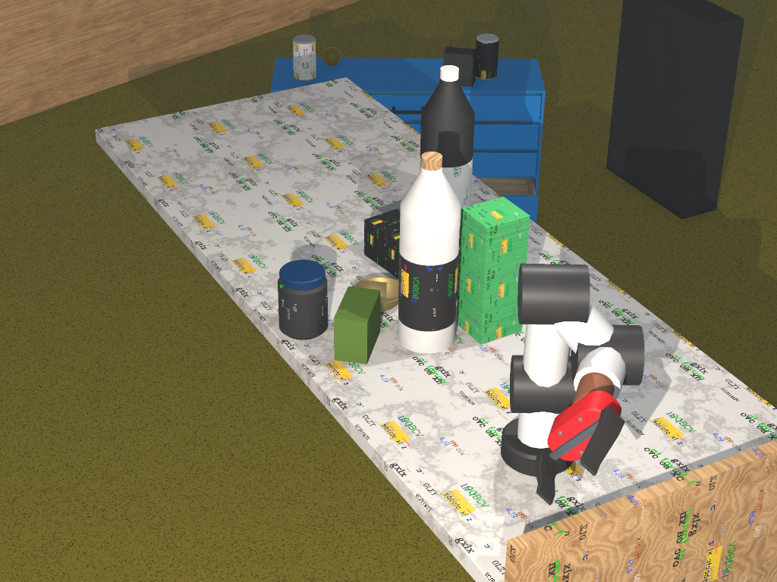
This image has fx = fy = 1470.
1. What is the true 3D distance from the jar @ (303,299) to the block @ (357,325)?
about 0.10 m
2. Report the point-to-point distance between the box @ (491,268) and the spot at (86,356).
about 1.96 m
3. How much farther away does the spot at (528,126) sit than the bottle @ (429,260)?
about 2.16 m
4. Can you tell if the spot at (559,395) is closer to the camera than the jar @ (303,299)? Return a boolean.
true
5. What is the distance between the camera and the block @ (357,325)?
about 2.16 m
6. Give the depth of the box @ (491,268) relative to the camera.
about 2.18 m
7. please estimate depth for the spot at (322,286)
about 2.21 m
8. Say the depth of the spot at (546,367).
about 1.89 m
